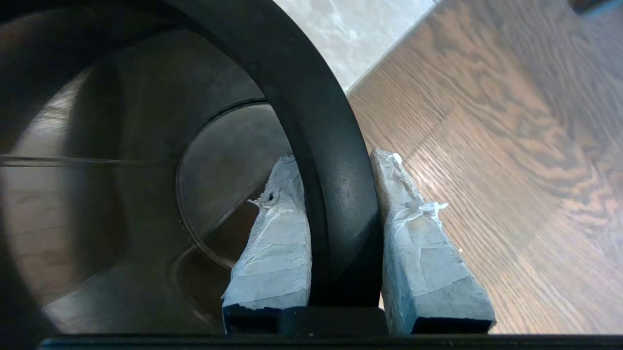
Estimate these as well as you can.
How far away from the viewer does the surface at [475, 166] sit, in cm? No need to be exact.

It's roughly 51 centimeters from the lens.

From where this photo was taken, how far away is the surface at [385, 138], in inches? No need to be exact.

The depth is 19 inches.

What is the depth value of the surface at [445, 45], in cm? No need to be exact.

I'd estimate 53 centimeters.

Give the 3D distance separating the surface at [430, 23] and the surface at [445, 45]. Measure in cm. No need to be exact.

5 centimeters or so.

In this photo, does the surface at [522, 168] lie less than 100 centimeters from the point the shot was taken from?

Yes.

